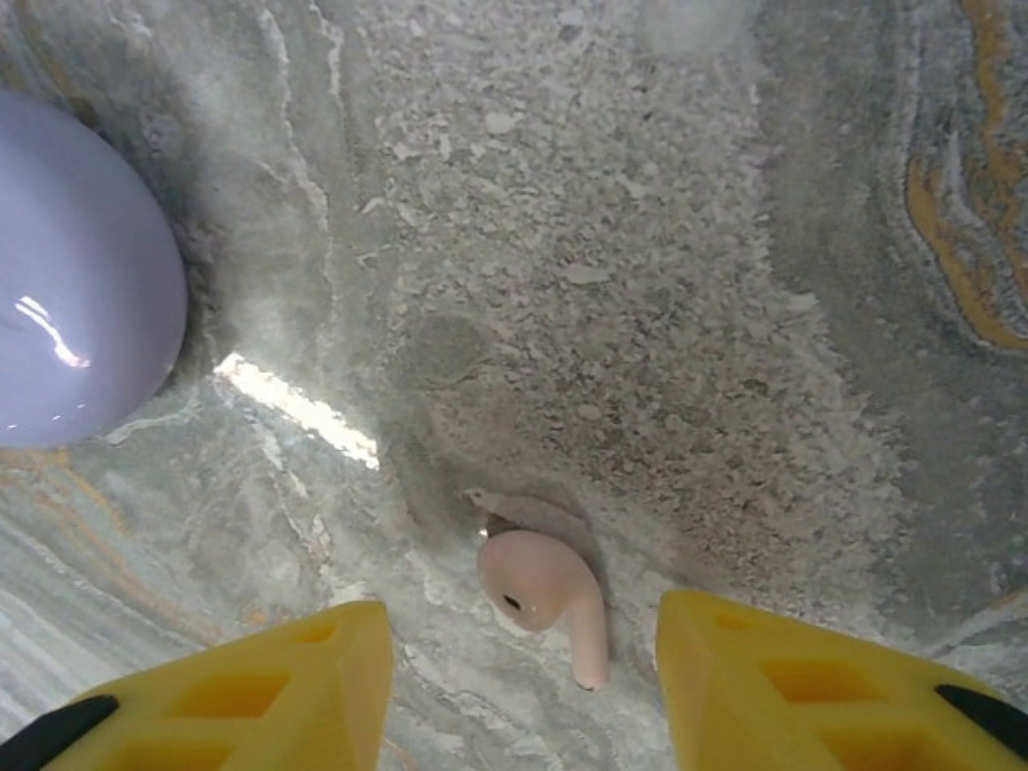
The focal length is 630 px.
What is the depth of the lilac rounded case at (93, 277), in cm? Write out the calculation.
Physical size ~ 4.2 cm
Edges: (93, 132), (93, 434)
Apparent size = 434 - 132 = 302 px
Distance from the camera = focal length * physical size / apparent size = 630 * 4.2 / 302 = 8.8 cm
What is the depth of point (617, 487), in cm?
9.8
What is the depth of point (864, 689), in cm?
6.5
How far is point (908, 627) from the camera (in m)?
0.099
